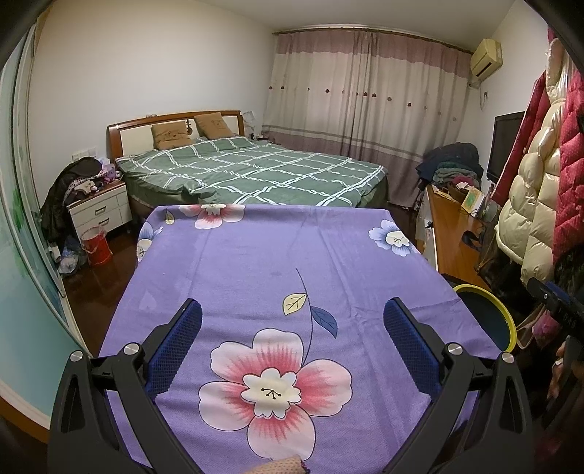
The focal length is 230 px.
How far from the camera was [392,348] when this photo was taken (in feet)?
0.85

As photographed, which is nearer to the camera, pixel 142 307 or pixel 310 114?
pixel 142 307

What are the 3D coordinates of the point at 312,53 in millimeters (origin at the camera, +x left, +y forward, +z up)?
(-347, 2512, 2821)

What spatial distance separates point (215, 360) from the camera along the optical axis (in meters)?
0.23

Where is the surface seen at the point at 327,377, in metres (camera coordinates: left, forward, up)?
(-0.044, 0.226, -0.161)

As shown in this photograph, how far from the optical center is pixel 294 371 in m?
0.23

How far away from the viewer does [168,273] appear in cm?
35.4

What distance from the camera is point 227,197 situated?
1104mm

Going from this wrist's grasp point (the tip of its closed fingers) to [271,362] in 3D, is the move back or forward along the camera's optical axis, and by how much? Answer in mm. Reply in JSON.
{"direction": "forward", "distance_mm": 108}

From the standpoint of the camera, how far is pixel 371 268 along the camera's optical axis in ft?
1.37

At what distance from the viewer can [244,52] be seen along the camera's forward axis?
236.9cm

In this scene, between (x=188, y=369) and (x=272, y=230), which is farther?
(x=272, y=230)

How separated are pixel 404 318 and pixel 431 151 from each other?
10.111 ft

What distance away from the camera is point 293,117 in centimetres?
312.8

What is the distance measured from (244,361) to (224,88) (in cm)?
323.2

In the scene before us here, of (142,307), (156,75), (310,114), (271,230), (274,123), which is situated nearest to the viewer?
(142,307)

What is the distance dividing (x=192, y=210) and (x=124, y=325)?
34.5 cm

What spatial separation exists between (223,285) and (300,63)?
3640mm

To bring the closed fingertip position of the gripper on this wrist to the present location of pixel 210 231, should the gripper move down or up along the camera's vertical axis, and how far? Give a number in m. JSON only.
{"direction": "up", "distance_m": 0.054}

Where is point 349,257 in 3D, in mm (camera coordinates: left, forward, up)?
(-121, 442, -34)

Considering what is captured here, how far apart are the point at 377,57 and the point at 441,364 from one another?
3.47 metres

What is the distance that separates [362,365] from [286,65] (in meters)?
3.87

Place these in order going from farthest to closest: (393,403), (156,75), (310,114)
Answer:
(310,114), (156,75), (393,403)

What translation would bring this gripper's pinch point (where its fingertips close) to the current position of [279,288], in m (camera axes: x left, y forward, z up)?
(0.016, 0.224, -0.042)

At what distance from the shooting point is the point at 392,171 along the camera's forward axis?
2.73 meters

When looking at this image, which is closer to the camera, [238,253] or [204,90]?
[238,253]

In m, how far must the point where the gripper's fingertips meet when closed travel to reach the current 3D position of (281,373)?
0.15
